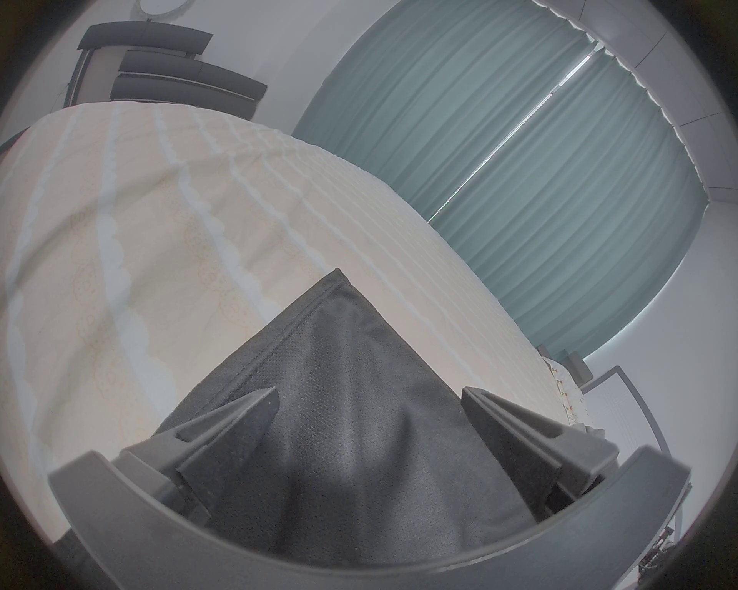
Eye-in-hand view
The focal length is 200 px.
- the point at <232, 147> camera depth (centimeters): 22.7
- closer to viewer the point at <416, 190> vs the point at <475, 338>: point at <475, 338>
- shallower of the point at <532, 274> and the point at <291, 157>: point at <291, 157>
- foreground pick, the point at <466, 127> vs the point at <191, 269>: point at <191, 269>
- distance between the point at <532, 274> and the point at <191, 269> (centimeters): 163.7
